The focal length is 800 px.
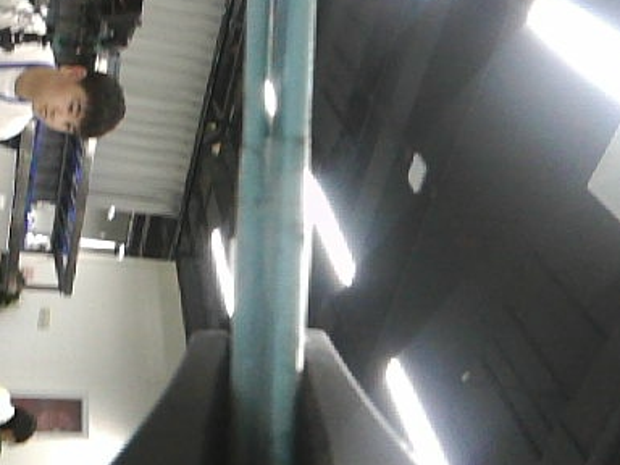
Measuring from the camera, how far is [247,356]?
4.02 inches

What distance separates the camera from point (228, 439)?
0.332ft

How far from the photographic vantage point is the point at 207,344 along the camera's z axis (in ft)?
0.362

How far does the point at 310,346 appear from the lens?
11.3 centimetres

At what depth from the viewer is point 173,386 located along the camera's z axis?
0.319 feet

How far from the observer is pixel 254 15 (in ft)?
0.338

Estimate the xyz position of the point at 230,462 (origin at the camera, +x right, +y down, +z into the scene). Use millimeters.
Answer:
(-10, 28, 99)

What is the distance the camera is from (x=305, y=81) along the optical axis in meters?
0.101

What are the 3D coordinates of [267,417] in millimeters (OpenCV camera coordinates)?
(-5, 23, 101)

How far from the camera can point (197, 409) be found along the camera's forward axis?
0.305 ft

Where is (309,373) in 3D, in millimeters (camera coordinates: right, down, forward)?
(0, 18, 104)

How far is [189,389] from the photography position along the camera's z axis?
0.097 meters
